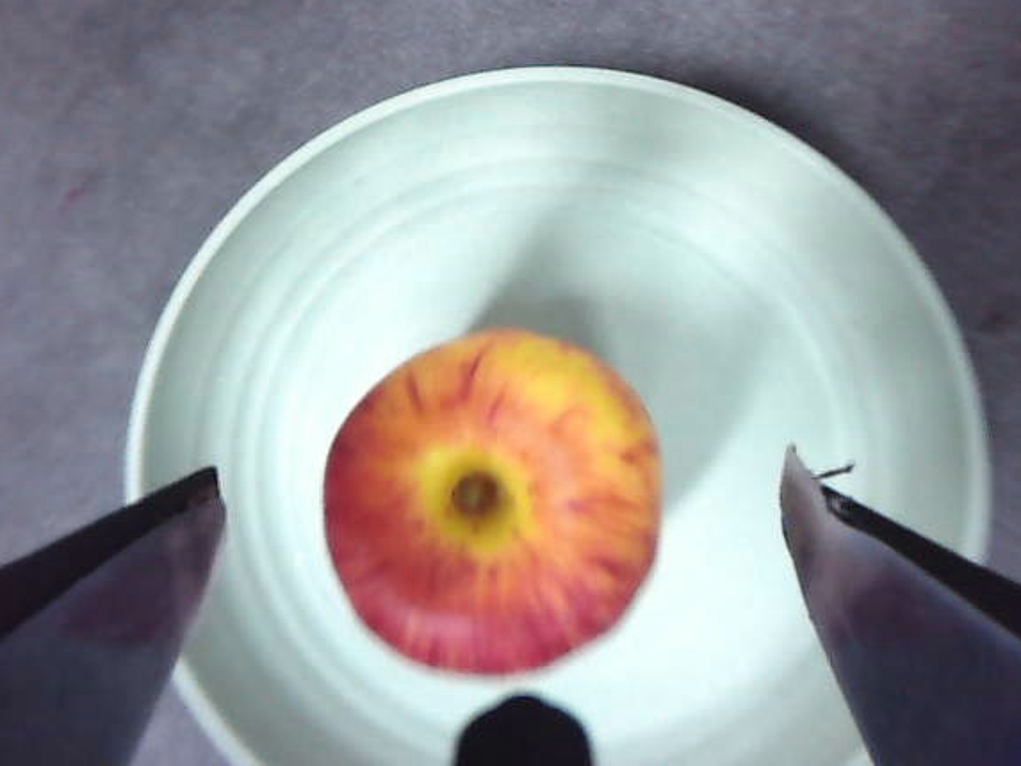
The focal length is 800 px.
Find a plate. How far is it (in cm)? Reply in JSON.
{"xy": [626, 214], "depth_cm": 20.2}
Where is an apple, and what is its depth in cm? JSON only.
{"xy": [490, 488], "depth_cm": 14.9}
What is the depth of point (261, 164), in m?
0.21
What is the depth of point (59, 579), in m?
0.09
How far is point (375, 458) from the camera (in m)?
0.15
